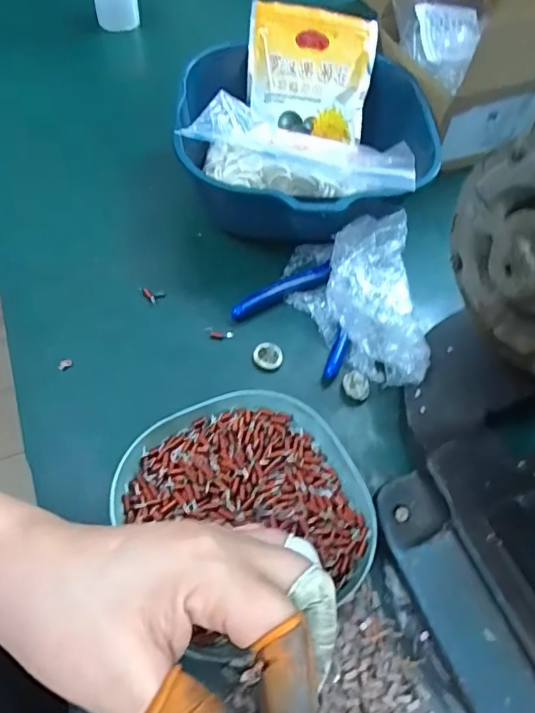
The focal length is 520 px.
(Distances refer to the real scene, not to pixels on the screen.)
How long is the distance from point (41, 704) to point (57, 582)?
0.352 ft

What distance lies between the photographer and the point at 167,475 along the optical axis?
0.299m

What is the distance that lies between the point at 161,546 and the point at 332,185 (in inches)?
11.57

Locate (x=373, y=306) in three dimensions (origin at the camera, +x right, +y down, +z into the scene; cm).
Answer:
(7.1, -3.3, 34.8)

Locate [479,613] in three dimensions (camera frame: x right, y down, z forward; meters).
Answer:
(0.107, 0.130, 0.262)

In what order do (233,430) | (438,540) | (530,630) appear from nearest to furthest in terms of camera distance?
(530,630), (438,540), (233,430)

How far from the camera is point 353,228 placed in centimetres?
38.4

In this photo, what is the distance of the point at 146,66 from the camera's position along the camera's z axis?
734mm

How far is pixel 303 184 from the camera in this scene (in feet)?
1.306

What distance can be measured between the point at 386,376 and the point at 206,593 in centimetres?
22.5

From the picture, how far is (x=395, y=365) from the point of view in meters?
0.339

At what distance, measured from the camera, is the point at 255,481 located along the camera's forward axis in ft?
0.987

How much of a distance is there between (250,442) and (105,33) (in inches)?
22.30

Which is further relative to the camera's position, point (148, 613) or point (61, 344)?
point (61, 344)

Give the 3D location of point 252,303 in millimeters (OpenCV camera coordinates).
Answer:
(-11, -39, 384)

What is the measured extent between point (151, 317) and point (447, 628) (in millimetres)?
273

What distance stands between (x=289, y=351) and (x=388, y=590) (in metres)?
0.168

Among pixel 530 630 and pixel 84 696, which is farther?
pixel 530 630

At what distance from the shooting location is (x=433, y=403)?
0.338 meters

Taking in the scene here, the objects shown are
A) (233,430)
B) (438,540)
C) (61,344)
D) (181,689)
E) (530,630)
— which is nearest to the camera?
(181,689)

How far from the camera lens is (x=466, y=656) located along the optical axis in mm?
257

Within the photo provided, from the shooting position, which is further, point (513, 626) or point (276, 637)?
point (513, 626)

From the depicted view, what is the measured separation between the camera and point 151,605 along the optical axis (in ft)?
0.578
